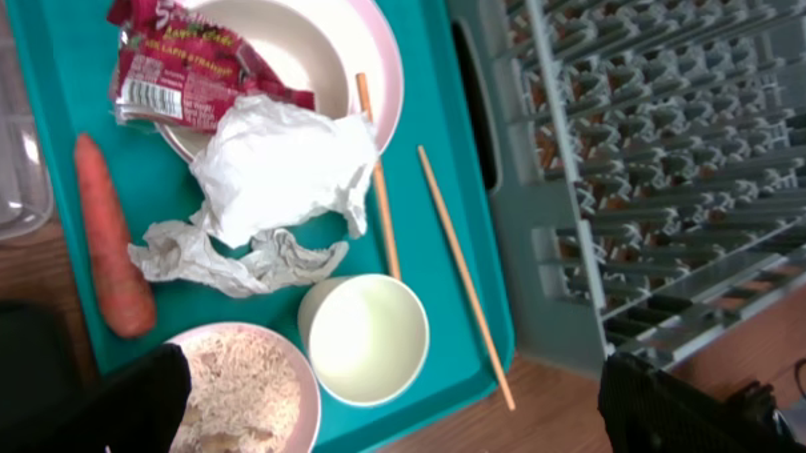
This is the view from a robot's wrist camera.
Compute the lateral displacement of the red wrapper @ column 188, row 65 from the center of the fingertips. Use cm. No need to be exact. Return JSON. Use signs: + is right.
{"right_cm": -12}
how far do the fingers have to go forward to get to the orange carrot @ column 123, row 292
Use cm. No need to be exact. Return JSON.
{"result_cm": 14}
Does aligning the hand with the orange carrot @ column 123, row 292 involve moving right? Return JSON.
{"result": false}
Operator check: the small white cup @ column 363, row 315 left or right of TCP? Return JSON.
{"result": "left"}
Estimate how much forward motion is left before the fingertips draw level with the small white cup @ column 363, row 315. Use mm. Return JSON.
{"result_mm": 162}
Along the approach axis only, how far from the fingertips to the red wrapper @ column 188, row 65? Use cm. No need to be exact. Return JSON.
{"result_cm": 20}
